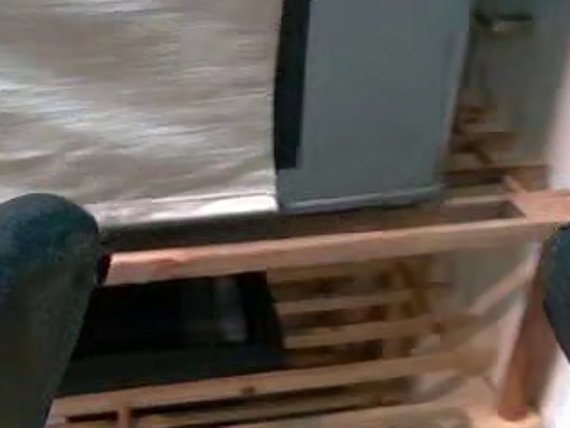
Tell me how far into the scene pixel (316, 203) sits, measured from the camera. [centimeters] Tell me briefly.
Looks like 42.0 cm.
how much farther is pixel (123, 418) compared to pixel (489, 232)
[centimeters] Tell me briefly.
Pixel (123, 418) sits 11.9 cm further back.
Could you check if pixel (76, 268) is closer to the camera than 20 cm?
yes
